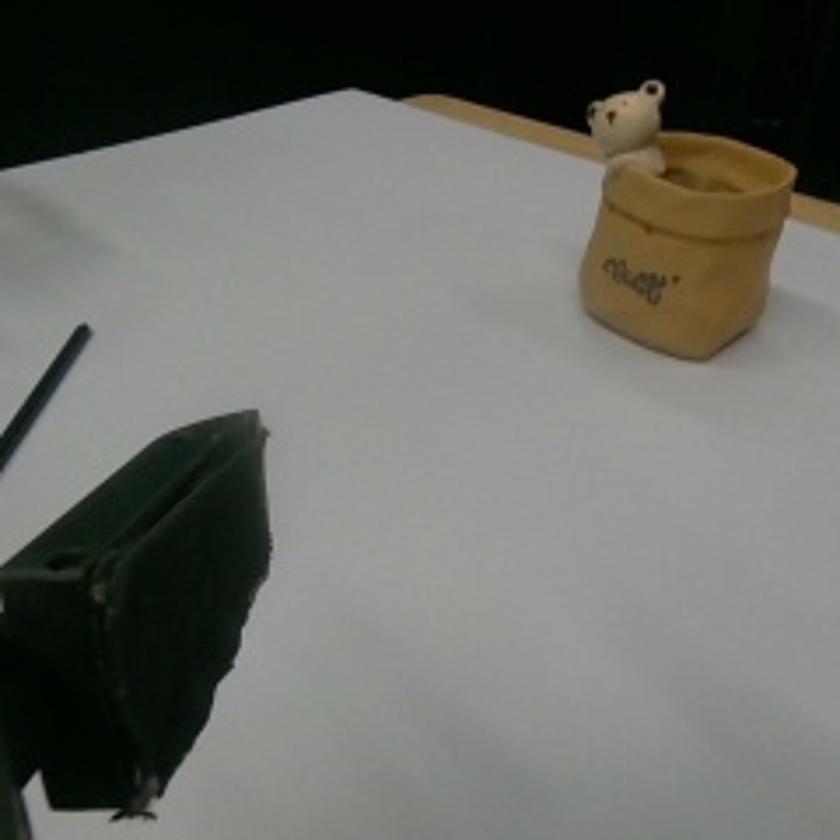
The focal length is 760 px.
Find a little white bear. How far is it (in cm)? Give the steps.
Pixel: (628, 113)
Endpoints: (589, 127), (659, 127)
Size in the image = 659 - 589 = 70 px
True size: about 2.8 cm
Depth = focal length * true size / size in the image = 760 * 2.8 / 70 = 30.4 cm
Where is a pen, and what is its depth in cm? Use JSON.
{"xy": [12, 435], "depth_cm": 28.8}
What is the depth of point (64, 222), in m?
0.453
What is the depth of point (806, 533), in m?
0.253
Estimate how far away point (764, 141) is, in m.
1.661
